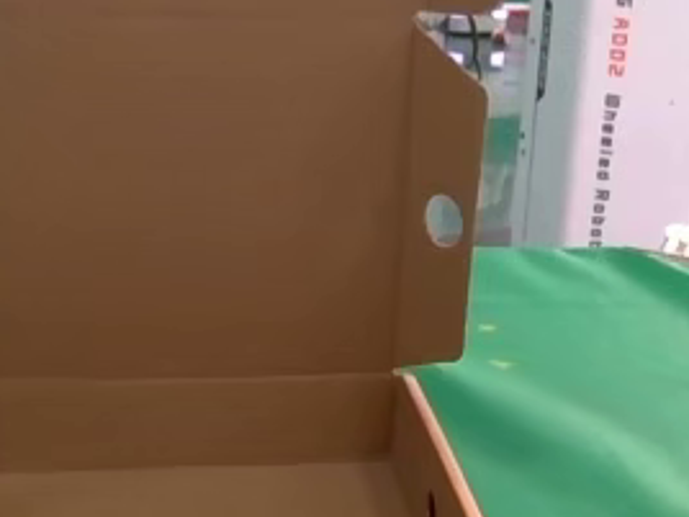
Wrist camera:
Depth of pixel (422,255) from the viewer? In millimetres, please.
The camera is 494mm from pixel (422,255).
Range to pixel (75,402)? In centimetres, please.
I'd say 50.4cm.
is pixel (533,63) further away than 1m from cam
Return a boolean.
true
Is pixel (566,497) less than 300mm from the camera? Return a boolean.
false
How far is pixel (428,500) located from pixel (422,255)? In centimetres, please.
The distance is about 11.6cm.
